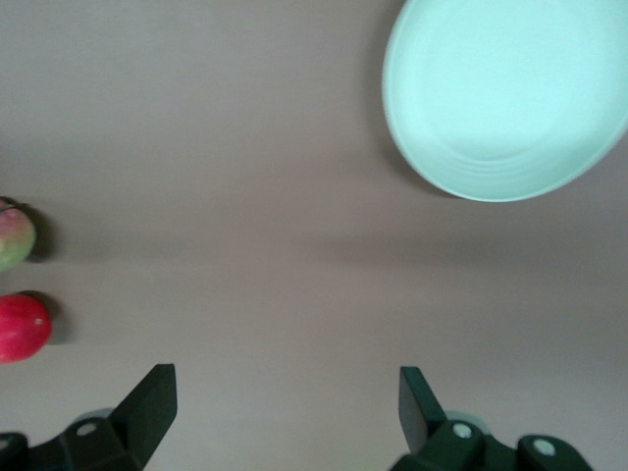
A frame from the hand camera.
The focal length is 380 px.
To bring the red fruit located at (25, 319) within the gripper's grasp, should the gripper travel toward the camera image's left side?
yes
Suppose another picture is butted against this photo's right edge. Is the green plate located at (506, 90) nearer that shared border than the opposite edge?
yes
